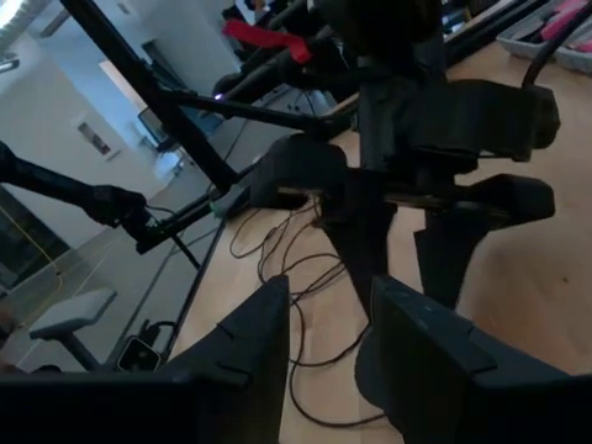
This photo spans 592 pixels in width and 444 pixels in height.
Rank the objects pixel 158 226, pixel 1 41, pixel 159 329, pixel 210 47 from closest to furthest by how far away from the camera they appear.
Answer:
pixel 159 329 → pixel 158 226 → pixel 1 41 → pixel 210 47

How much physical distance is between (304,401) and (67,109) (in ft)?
14.961

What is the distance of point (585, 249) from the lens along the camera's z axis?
0.825 feet

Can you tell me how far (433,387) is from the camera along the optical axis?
7.0cm

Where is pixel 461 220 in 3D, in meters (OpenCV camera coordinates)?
(0.099, -0.001, 0.241)

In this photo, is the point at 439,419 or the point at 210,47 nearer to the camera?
the point at 439,419

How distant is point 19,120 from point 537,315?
495.8 centimetres

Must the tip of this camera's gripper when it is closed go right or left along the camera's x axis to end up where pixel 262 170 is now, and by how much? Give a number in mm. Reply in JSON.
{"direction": "left", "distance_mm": 29}

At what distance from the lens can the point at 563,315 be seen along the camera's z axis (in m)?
0.227

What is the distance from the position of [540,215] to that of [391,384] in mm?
209

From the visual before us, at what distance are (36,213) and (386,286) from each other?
17.134 feet

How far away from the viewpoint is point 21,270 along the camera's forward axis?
420.4 centimetres

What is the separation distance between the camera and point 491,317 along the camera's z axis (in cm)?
25.4

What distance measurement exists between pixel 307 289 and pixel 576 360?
0.772 ft

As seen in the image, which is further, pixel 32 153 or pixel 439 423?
pixel 32 153

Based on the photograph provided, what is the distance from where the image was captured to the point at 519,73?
48.4cm

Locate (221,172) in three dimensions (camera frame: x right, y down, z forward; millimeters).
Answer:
(-143, -95, 767)

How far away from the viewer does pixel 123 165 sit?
4.287 metres

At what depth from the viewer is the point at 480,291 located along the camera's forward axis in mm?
274

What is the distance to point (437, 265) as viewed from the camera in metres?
0.251

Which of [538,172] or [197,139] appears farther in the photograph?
[197,139]

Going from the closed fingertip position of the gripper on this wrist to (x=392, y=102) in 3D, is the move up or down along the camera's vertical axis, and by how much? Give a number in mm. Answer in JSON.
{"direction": "up", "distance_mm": 89}

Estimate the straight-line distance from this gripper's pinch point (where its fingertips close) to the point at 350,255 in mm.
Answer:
129

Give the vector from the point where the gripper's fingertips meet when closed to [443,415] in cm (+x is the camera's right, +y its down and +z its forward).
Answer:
(1.5, 1.3, -4.3)

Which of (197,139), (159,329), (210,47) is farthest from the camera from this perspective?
(210,47)

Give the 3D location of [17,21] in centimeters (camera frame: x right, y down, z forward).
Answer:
(-232.0, -167.0, 330.6)

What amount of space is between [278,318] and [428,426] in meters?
0.034
